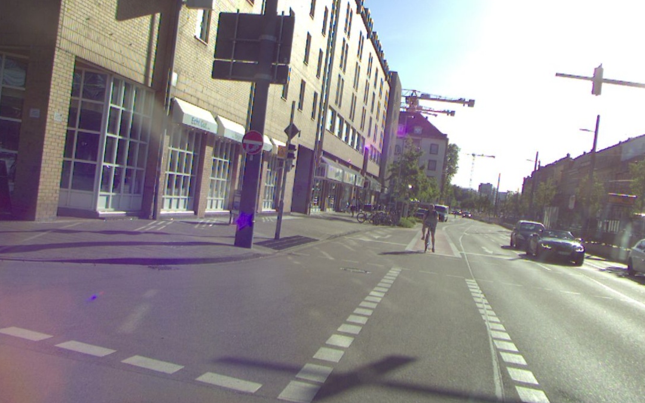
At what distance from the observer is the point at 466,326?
28.3ft

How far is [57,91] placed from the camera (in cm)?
1321

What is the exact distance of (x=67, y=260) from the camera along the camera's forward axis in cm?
956

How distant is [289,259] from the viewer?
14.8 m

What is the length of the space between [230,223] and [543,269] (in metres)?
11.5

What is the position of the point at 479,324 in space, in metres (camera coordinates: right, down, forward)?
(2.33, 1.77, 8.99)

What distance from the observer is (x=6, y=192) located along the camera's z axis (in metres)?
13.5

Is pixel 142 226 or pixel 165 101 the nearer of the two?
pixel 142 226

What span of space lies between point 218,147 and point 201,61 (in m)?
4.26

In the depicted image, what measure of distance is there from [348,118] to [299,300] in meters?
44.9

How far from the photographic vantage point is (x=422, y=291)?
11.9m

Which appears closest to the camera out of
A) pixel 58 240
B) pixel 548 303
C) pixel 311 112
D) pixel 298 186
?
pixel 58 240

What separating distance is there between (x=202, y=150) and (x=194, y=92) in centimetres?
248

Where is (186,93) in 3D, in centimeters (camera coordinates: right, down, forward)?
(-461, -352, 1971)

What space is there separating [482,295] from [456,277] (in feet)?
10.3

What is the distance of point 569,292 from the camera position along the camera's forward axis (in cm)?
1535

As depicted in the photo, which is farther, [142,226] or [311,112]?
[311,112]

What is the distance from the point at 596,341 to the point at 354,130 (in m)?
50.4

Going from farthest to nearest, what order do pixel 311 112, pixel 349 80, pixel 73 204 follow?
pixel 349 80, pixel 311 112, pixel 73 204

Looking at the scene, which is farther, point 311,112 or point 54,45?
point 311,112

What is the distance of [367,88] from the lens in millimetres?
62567

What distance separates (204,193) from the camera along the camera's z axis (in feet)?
73.4

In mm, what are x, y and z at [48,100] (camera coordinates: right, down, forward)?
(-6246, -2211, 13046)
